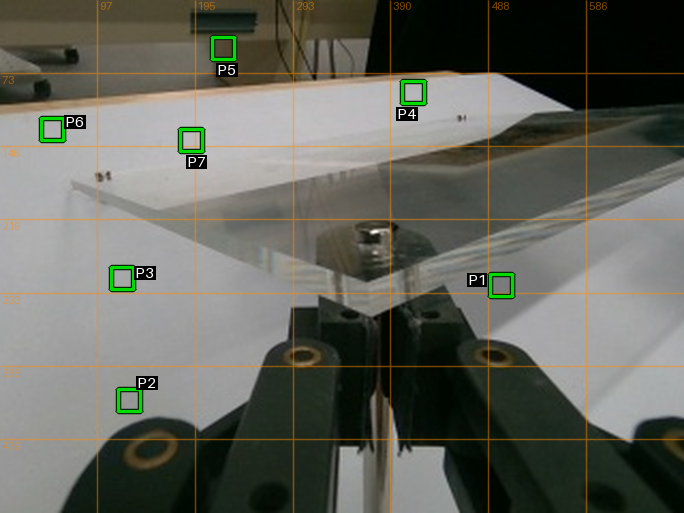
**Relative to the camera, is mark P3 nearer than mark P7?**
yes

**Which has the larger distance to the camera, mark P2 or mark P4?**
Comparing mark P2 with mark P4, the object at greater depth is mark P4.

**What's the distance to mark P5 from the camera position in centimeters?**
The range from the camera to mark P5 is 177.5 cm.

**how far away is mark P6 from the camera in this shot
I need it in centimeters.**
The camera is separated from mark P6 by 28.9 cm.

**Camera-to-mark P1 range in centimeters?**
From where the picture was taken, mark P1 is about 26.1 cm away.

